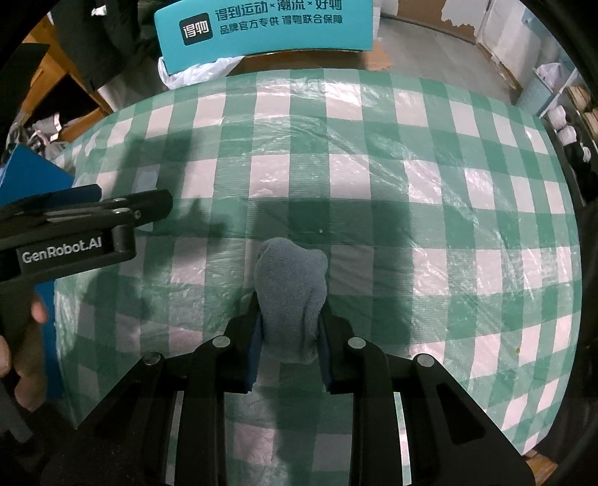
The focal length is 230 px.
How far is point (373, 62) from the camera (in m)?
0.337
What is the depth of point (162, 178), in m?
0.175
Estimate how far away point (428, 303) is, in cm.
13.6
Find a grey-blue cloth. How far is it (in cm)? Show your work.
Location: (289, 274)
Endpoints: (258, 299), (324, 301)
Apparent size = √((324 − 258)² + (301 − 299)²) = 66 px
True size ≈ 3.0 cm
Depth = focal length × true size / apparent size = 230 × 3.0 / 66 = 10.5 cm
